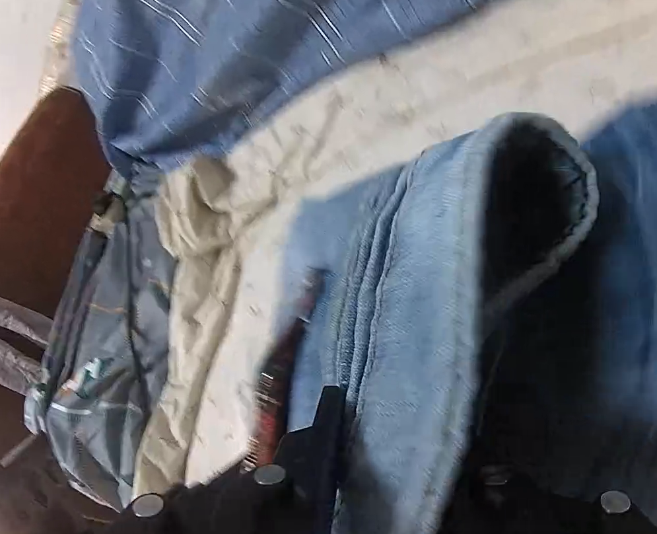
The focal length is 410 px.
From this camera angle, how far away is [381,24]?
1.110 ft

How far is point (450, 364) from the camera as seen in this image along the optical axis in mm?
80

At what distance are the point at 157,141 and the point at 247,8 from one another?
233 mm

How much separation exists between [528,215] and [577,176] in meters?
0.021

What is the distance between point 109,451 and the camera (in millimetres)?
399

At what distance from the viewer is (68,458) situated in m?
0.393

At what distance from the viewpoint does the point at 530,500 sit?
0.061 m

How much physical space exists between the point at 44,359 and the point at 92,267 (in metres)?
0.182

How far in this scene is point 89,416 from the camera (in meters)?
0.417

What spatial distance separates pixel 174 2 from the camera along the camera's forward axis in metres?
0.428

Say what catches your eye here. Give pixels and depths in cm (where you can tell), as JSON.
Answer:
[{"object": "dark headboard", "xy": [32, 219], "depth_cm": 77.6}, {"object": "jeans", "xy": [435, 285]}]

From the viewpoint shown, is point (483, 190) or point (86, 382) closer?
point (483, 190)

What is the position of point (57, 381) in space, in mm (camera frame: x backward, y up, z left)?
(-472, -154, 396)

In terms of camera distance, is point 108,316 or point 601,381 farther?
point 108,316

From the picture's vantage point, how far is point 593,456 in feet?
0.315

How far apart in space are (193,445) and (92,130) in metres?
0.938

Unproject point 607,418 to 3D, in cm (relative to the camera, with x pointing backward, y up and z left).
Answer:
(-9.8, -4.7, -8.6)

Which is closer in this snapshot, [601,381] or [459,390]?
[459,390]
